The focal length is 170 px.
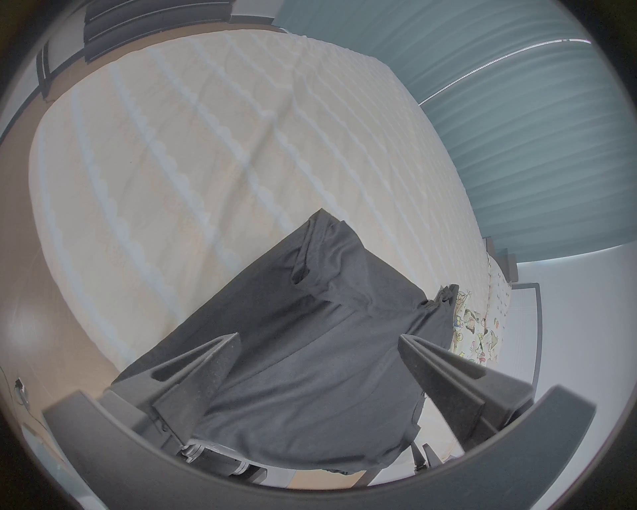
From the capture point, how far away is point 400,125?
448mm

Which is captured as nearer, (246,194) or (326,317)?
(246,194)

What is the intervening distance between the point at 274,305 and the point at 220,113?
9.95 inches

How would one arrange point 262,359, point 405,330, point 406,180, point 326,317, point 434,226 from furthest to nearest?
point 434,226 → point 406,180 → point 405,330 → point 326,317 → point 262,359

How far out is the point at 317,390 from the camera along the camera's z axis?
0.184 metres

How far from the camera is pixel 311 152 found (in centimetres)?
23.4

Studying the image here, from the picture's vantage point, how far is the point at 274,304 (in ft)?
0.570

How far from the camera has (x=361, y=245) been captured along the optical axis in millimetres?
223

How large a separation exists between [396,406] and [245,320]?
35.1 centimetres

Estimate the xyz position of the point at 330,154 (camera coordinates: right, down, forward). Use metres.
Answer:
(0.022, -0.161, 0.254)

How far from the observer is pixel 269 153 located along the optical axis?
198 millimetres

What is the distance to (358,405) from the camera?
214mm

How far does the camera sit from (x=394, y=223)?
12.47 inches

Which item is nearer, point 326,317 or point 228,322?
point 228,322

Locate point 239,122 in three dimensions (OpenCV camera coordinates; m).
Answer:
(-0.103, -0.175, 0.181)

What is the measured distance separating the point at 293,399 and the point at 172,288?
0.181 m

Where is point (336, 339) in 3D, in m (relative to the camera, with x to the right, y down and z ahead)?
(0.025, 0.110, 0.209)

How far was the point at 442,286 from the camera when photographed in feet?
1.359

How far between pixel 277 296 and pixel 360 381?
18.8 centimetres

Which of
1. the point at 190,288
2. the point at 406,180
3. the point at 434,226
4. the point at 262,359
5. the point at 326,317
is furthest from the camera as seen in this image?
the point at 434,226

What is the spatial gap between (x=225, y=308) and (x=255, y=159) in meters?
0.171

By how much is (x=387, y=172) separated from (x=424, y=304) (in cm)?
29.7

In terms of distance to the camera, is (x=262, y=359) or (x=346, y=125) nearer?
(x=262, y=359)
